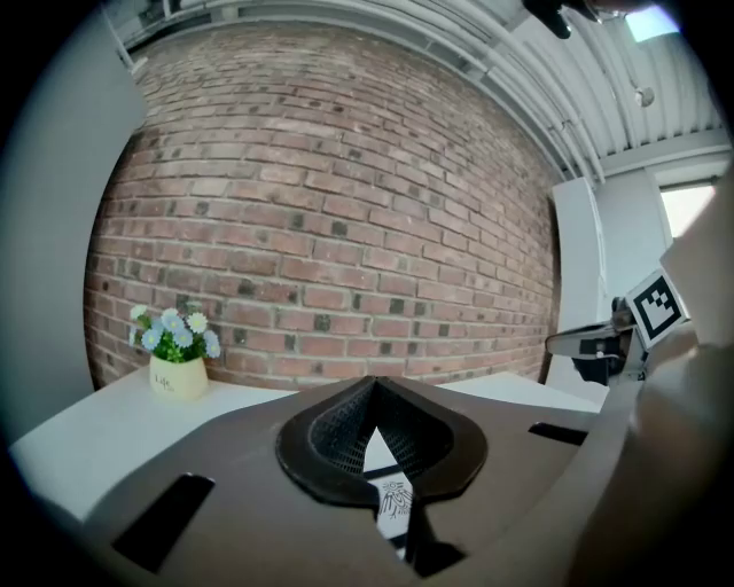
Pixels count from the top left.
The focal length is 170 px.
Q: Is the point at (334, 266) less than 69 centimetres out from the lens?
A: yep
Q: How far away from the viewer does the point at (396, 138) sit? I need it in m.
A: 0.446
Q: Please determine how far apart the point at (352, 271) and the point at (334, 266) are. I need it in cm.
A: 4.6
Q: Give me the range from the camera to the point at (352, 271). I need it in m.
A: 0.419
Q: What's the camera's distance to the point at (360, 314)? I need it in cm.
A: 43.0
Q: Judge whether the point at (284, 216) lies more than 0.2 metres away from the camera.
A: yep
